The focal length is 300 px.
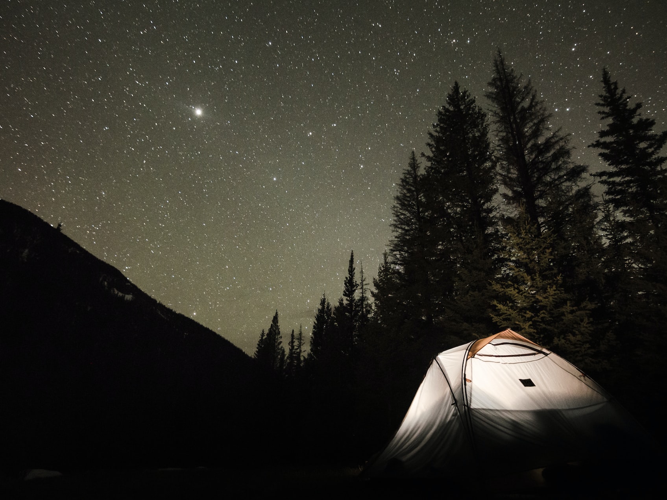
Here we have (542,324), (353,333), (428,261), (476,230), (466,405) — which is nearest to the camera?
(466,405)

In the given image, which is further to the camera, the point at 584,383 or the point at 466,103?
the point at 466,103

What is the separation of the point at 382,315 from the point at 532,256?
32.9 ft

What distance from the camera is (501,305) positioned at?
430 inches

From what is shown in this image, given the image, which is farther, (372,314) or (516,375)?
(372,314)

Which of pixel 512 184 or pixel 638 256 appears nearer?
pixel 638 256

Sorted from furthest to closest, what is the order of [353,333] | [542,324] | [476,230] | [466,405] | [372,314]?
[353,333] > [372,314] > [476,230] > [542,324] > [466,405]

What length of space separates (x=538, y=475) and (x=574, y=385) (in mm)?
2304

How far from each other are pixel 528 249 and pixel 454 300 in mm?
3944

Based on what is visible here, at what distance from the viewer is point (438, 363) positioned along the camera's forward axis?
645cm

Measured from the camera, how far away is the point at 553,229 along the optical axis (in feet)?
39.2

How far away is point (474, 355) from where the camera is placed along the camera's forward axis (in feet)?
20.2

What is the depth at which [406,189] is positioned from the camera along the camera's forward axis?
66.7 feet

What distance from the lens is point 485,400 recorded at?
5.64 m

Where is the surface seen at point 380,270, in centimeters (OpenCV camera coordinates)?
(359, 157, 2348)

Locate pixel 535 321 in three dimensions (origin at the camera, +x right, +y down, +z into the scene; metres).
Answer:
(6.91, 2.47, 10.71)

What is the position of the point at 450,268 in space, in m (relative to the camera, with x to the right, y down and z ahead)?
(5.62, 0.87, 14.83)

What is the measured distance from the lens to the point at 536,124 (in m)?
14.3

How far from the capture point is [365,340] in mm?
20353

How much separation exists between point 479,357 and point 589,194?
1207 cm

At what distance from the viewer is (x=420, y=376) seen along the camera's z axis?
1473 centimetres

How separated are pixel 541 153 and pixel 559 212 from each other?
118 inches

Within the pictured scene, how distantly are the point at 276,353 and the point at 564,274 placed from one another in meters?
72.2
